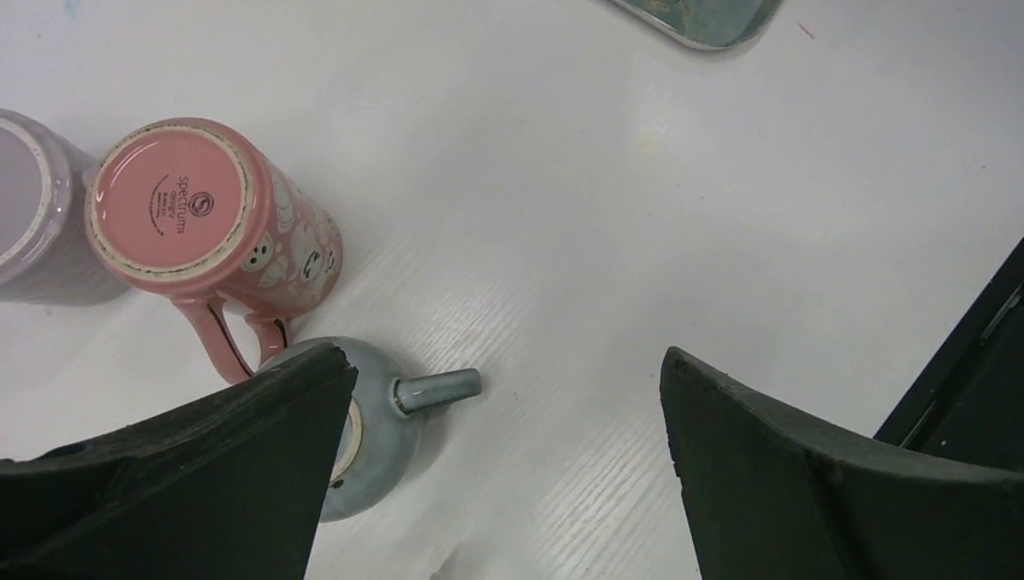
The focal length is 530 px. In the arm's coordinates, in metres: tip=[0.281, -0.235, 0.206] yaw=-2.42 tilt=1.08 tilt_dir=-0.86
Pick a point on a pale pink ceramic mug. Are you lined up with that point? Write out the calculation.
Pale pink ceramic mug: pixel (208, 230)
Going straight down, the gripper lands at: (509, 379)
Offset right in the picture ≈ -0.138 m
Offset up in the picture ≈ 0.063 m
Picture right, in the arm's axes = (cos(yaw), sin(yaw)) = (cos(-2.42), sin(-2.42)) = (-0.751, -0.661)
Picture up, in the arm's axes = (-sin(yaw), cos(yaw)) = (0.661, -0.751)
Move = offset right × picture right + offset up × picture up = -0.138 × (-0.751, -0.661) + 0.063 × (0.661, -0.751) = (0.145, 0.044) m
Goal = tip + move = (0.281, -0.235) + (0.145, 0.044) = (0.426, -0.191) m
Length of the move = √(0.145² + 0.044²) = 0.152 m
Lined up (within 0.02 m)? 0.152 ≥ 0.02, so no
